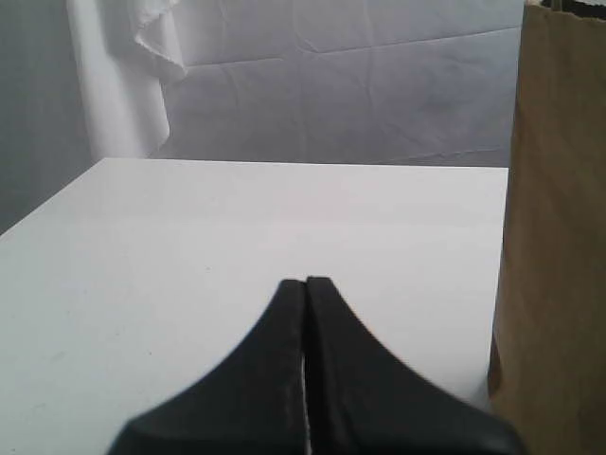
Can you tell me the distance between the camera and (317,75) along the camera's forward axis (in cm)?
91.0

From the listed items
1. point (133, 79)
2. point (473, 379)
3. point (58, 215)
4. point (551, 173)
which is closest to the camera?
point (551, 173)

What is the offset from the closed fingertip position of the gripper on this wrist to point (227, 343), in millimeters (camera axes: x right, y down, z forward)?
(-61, 78, 256)

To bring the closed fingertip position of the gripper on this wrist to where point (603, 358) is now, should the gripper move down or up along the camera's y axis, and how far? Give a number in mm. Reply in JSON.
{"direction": "down", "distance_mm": 29}

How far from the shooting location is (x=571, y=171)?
19.4 centimetres

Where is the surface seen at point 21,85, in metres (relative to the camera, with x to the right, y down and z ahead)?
(-0.519, -0.224, 0.874)

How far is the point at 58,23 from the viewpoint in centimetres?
82.6

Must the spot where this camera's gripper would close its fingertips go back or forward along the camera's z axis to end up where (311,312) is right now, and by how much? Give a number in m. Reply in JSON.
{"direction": "back", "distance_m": 0.022}

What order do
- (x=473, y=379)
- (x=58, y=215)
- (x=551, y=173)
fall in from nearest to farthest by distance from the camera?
(x=551, y=173) → (x=473, y=379) → (x=58, y=215)

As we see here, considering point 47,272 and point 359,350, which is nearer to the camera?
point 359,350

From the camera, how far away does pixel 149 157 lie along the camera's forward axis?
0.921 metres

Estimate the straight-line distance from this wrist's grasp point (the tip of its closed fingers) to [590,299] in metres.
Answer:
0.137

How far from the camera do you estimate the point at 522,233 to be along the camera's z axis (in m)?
0.251

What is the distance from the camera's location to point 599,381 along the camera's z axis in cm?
19.2

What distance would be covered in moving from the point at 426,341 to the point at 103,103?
2.286 ft

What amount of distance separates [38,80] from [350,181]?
63.9 centimetres

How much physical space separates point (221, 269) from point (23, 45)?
26.22 inches

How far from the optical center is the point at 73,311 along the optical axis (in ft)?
1.371

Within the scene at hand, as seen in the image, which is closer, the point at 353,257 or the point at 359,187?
the point at 353,257

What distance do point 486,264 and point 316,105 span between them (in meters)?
0.565

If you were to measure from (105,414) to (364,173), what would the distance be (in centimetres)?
42.5

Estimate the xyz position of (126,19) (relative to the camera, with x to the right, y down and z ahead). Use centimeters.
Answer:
(-29.7, -31.8, 80.0)

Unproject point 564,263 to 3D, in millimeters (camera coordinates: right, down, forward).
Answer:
(117, 26, 209)

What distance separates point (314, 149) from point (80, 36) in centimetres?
46.7

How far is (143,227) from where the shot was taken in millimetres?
539

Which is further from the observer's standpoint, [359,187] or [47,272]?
[359,187]

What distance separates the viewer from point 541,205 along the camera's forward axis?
22.5cm
